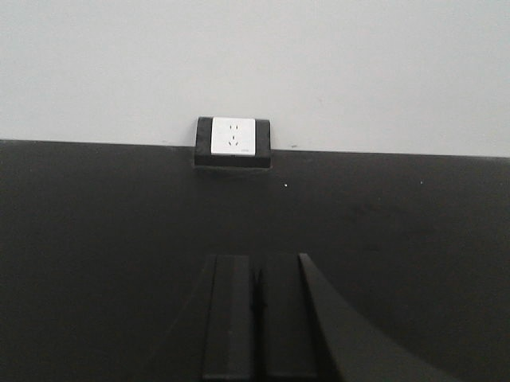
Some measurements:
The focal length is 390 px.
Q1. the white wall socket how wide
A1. Roughly 0.086 m.

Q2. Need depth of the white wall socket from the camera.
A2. I'd estimate 0.776 m.

